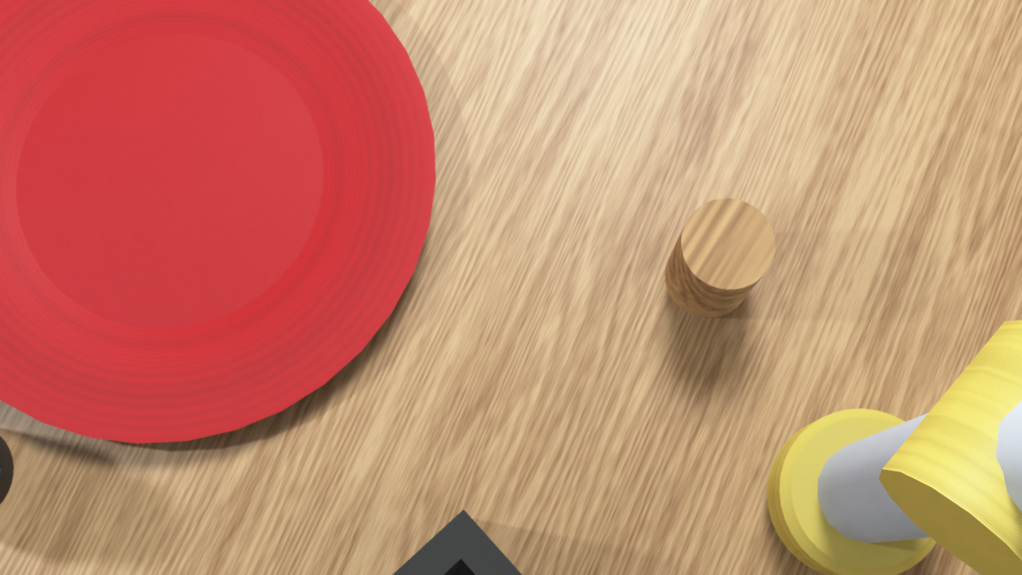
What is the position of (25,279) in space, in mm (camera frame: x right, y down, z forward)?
(-213, -4, 579)

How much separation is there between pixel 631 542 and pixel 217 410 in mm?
184

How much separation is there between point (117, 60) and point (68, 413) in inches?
6.42

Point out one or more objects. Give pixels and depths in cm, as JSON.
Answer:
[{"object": "plate", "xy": [200, 206], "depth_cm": 58.9}]

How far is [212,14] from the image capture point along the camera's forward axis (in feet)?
1.98

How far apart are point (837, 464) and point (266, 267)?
257 millimetres

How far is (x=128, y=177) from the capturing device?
1.941 feet

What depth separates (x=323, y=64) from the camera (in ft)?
1.96

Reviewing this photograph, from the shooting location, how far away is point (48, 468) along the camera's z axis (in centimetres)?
56.8

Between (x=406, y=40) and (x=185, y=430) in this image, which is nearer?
(x=185, y=430)

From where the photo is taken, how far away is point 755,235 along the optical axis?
52.8cm

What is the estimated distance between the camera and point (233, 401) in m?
0.56

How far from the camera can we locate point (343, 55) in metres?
0.60

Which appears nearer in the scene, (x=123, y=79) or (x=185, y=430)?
(x=185, y=430)

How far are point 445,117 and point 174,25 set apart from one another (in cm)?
13.2

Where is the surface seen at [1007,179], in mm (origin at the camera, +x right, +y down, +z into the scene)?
(223, -49, 594)

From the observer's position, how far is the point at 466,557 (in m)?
0.49
